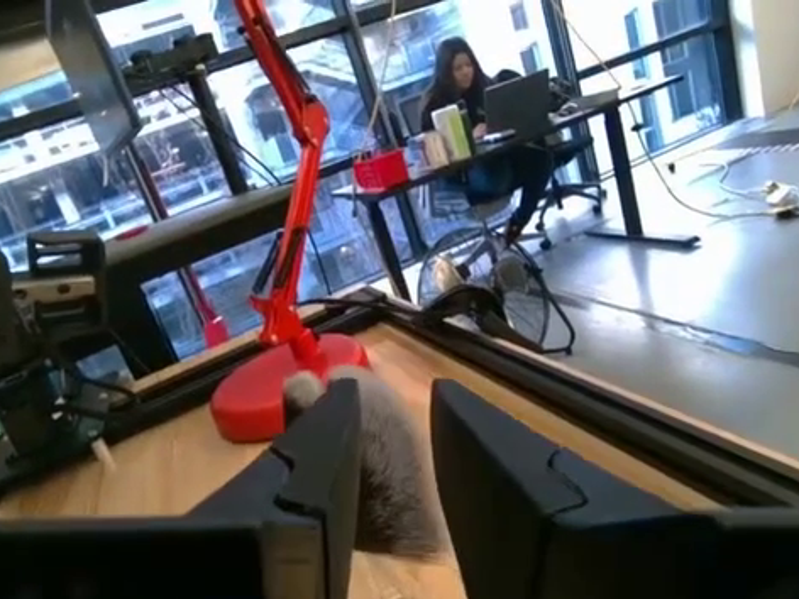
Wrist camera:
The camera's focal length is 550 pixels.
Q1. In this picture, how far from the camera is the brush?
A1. 5.5 in

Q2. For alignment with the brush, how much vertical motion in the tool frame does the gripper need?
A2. Down: 1.8 in

